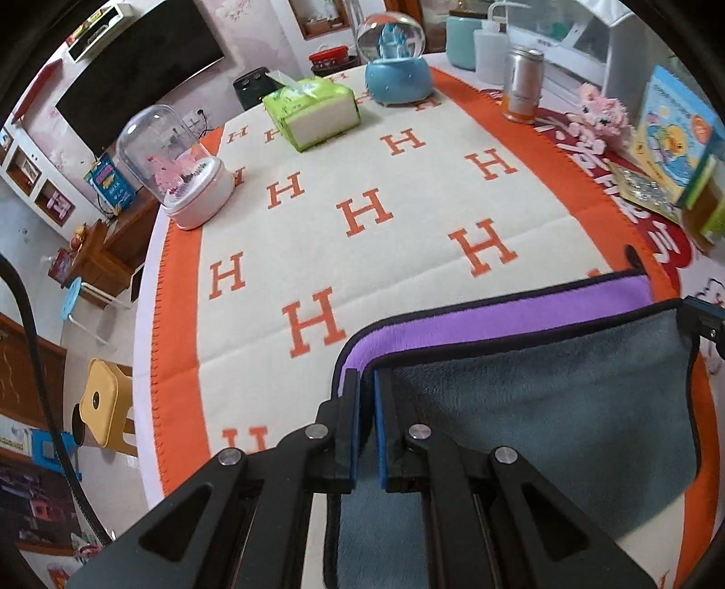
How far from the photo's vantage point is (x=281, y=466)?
0.062 meters

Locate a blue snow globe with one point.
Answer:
[397, 59]

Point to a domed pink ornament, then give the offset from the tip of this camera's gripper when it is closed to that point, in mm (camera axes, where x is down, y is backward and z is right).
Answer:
[181, 168], offset (-210, -137, -227)

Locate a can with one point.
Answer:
(524, 84)

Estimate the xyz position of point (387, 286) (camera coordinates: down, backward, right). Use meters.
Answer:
(-0.015, -0.209, 0.020)

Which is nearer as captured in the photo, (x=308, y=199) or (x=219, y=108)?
(x=308, y=199)

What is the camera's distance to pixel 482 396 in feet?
0.474

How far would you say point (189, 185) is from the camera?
0.918 ft

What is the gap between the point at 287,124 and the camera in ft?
0.911

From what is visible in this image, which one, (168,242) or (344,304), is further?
(168,242)

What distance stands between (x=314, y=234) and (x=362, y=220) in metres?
0.046

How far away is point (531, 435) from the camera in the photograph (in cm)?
13.2

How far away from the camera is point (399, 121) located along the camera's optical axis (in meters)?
0.306

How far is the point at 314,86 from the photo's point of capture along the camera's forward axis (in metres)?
0.283

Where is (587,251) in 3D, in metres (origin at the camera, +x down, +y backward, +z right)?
(-0.048, -0.179, 0.196)

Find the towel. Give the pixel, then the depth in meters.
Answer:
(544,385), 0.139 meters

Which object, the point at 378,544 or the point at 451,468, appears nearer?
the point at 451,468

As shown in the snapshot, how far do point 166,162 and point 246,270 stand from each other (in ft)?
0.623

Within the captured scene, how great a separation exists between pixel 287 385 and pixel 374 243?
13.3cm

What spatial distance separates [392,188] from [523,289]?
153 millimetres

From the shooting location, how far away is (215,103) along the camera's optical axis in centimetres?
123.2

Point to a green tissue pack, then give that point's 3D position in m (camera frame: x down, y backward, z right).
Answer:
(313, 111), at (-0.237, -0.274, -0.058)
